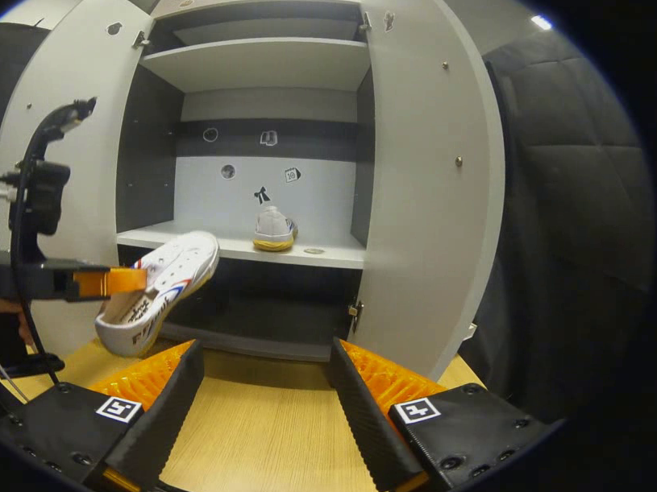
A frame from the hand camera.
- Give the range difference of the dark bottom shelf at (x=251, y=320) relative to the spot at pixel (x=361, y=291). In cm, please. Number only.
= 10.2
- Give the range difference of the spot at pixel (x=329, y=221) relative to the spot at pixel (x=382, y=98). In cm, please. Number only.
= 35.2
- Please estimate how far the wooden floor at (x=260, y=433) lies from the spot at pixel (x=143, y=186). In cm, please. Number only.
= 60.0
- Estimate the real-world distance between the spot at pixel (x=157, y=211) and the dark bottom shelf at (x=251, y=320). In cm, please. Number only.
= 37.6
